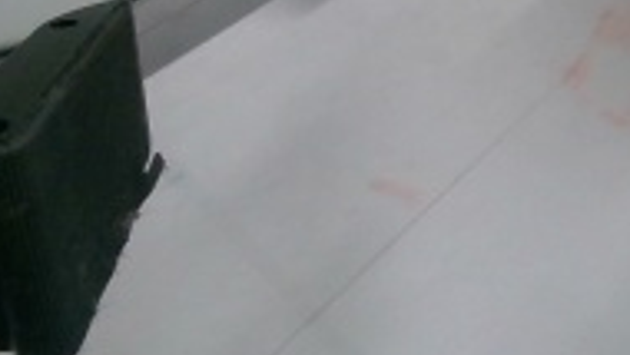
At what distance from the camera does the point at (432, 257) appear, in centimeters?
around 19.1 centimeters
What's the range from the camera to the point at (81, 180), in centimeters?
around 8.7 centimeters
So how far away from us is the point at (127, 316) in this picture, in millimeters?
around 172 millimeters
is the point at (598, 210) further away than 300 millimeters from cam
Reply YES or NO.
NO
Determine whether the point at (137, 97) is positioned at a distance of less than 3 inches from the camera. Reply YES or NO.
NO
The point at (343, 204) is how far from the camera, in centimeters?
around 19.4 centimeters
